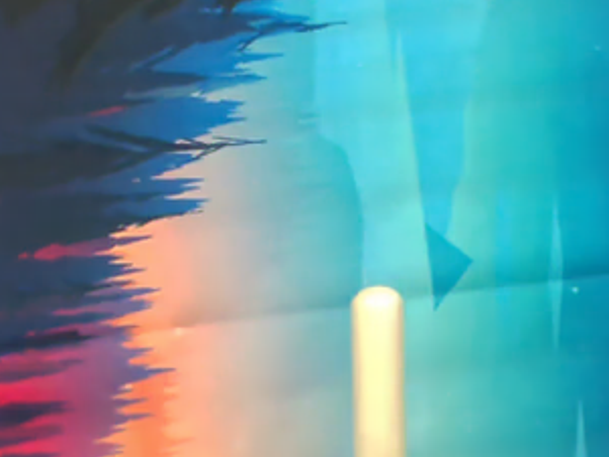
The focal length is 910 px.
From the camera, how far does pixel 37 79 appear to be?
1.375ft

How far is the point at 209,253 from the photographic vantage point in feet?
1.36

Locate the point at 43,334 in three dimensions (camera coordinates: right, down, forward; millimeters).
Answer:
(-113, 46, 413)

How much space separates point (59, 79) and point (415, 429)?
0.22m

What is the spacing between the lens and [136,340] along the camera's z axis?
41.2cm

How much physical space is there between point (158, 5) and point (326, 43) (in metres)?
0.08

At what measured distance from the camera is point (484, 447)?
0.41 m

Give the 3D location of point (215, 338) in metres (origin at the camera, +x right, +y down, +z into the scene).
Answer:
(-0.039, 0.049, 0.411)

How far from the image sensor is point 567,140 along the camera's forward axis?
0.41 meters

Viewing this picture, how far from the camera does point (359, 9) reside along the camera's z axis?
0.42m

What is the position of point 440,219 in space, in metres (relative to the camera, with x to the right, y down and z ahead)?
(0.062, -0.004, 0.411)

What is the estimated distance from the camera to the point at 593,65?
0.41m

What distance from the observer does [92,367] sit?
16.23 inches

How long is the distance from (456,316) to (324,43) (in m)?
0.14

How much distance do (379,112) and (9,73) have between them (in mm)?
164

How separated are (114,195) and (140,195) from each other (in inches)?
0.45

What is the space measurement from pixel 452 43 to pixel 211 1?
110mm

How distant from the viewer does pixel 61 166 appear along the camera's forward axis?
1.368 ft
